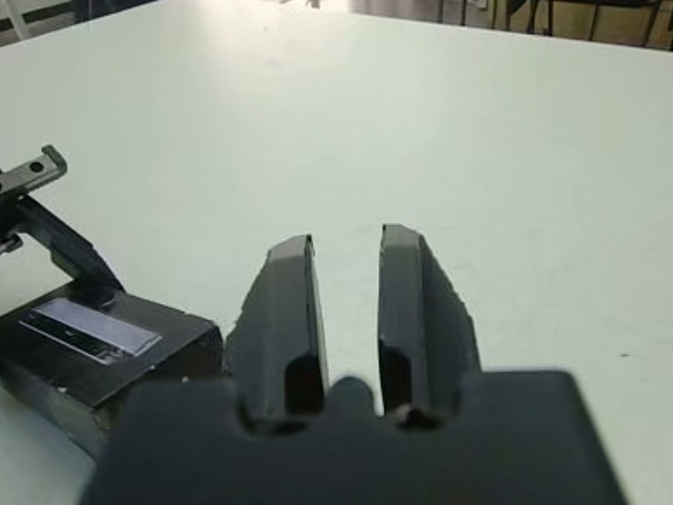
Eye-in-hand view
(1) For this image, is the camera closer to pixel <615, 410> or not, when compared with pixel <625, 87>?
Solution: Yes.
(2) camera to pixel <222, 47> distance pls
Solution: Approximately 67.9 centimeters.
(3) Let me know whether pixel <509, 332> is farther from the camera than 60 centimeters.
Solution: No.
(4) depth of pixel <467, 227>
Solution: Approximately 31.1 centimeters.
(5) What is the depth value of pixel <180, 198>?
Solution: Approximately 37.0 centimeters.
